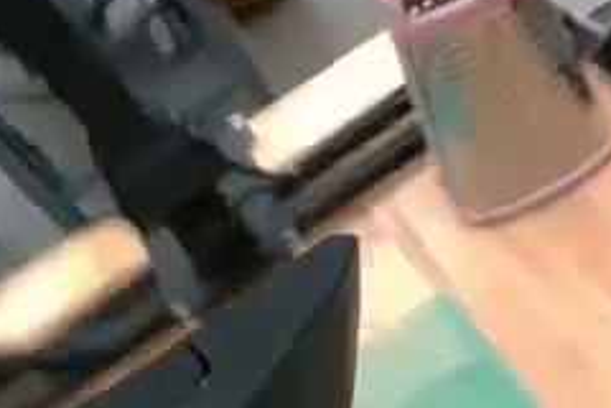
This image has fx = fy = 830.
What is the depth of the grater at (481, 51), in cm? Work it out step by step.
True span ≈ 12.0 cm
Endpoints: (409, 82), (559, 19)
Span in the image = √((559 − 409)² + (82 − 19)²) = 163 px
Distance = focal length × true span ÷ span in the image = 830 × 12.0 ÷ 163 = 61.1 cm
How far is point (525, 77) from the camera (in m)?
0.613
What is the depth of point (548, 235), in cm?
63.3
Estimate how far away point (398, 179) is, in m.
0.730
